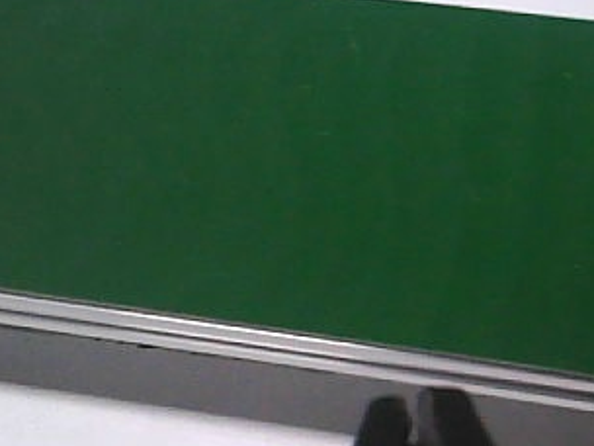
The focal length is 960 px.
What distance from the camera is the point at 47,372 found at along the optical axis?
37.5 centimetres

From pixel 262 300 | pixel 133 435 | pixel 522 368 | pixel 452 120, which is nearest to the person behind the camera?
pixel 522 368

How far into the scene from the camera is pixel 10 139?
0.353 metres

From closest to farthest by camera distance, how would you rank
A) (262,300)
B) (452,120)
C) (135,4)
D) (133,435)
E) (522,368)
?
(522,368), (262,300), (452,120), (133,435), (135,4)

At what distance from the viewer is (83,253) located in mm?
320

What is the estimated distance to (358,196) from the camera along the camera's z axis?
1.047 feet

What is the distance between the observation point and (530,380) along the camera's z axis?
276mm

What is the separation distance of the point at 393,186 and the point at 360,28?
76 mm

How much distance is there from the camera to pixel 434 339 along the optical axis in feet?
0.935

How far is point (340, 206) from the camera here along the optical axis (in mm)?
317

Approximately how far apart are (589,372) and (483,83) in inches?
4.63

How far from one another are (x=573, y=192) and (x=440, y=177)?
0.044 meters

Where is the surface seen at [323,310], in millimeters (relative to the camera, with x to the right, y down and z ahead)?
(8, 27, 296)

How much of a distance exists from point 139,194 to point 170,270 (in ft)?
0.111

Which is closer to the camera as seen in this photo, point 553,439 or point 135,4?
point 553,439

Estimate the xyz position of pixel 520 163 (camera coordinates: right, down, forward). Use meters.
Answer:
(0.075, -0.020, 0.318)

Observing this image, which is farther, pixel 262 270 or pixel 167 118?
pixel 167 118

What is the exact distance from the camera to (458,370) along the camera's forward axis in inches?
11.07

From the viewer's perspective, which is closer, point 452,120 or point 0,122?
point 452,120

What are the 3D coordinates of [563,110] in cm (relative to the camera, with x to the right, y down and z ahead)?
(9.3, -3.9, 32.8)

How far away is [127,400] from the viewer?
1.199 feet

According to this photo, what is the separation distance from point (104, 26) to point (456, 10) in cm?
13.5
